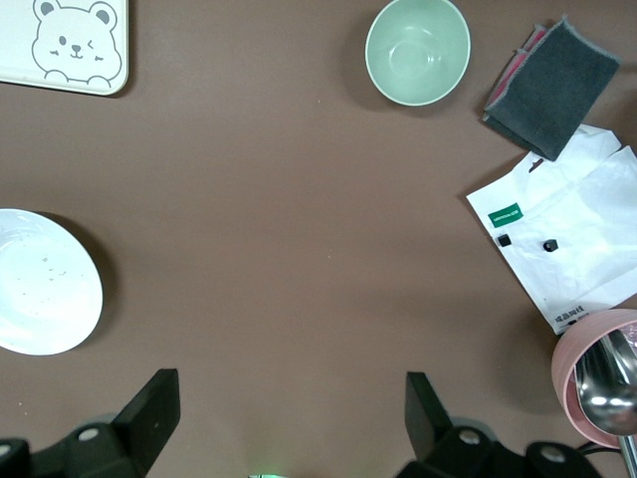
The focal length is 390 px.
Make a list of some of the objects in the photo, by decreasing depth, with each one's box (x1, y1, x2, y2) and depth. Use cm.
1. white plate: [0, 209, 103, 356]; 57.7 cm
2. small black cube: [497, 234, 512, 247]; 54.0 cm
3. metal ladle: [575, 331, 637, 478]; 53.5 cm
4. white plastic bag: [468, 125, 637, 334]; 53.3 cm
5. pink bowl: [551, 309, 637, 448]; 51.1 cm
6. white bear tray: [0, 0, 128, 96]; 49.3 cm
7. dark gray cloth: [483, 18, 620, 160]; 48.1 cm
8. green bowl: [365, 0, 471, 107]; 47.8 cm

